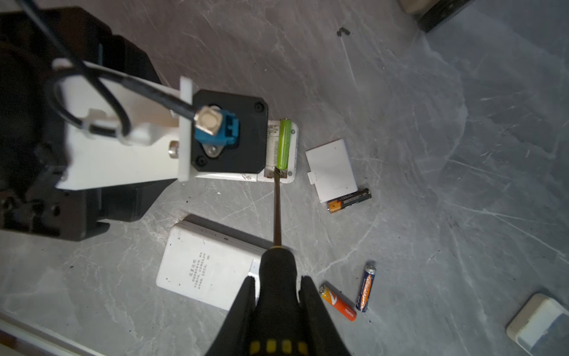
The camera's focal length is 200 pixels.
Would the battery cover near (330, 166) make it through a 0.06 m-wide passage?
Yes
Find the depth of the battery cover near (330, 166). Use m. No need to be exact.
Around 0.20 m
